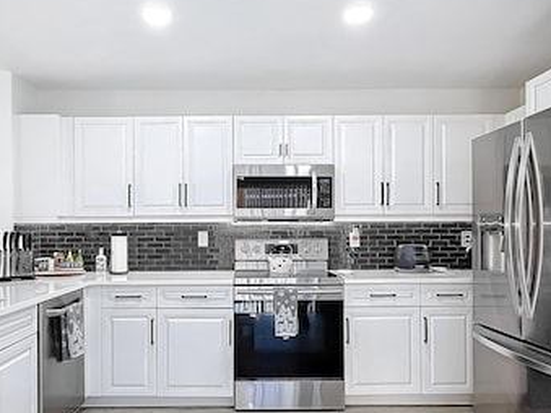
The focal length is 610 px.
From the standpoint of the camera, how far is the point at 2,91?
460 centimetres

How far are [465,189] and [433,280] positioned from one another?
843 millimetres

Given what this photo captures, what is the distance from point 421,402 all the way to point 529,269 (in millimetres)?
1910

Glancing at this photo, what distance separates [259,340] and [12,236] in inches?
72.0

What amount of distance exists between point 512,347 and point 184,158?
8.99 feet

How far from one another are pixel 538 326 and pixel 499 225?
62 cm

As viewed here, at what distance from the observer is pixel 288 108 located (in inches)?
205

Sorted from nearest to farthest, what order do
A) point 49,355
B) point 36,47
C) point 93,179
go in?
point 49,355 → point 36,47 → point 93,179

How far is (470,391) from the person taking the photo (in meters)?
4.45

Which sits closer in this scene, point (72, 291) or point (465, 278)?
point (72, 291)

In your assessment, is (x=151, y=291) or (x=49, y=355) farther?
(x=151, y=291)

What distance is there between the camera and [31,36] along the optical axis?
150 inches

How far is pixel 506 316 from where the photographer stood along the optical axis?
3201 millimetres

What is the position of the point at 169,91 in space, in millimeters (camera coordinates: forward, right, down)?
(5165, -895, -960)

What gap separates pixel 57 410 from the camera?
137 inches

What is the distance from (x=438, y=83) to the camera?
16.8 ft

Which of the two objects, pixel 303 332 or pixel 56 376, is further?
pixel 303 332

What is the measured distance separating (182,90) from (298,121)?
1.06m

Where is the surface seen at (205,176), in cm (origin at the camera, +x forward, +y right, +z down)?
(479, -55, -23)

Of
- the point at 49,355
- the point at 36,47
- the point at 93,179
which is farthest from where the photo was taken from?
the point at 93,179

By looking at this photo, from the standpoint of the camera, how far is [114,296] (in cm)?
432

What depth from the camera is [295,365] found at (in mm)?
4288

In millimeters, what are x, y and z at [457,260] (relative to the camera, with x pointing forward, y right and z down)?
(5180, 1512, 460)
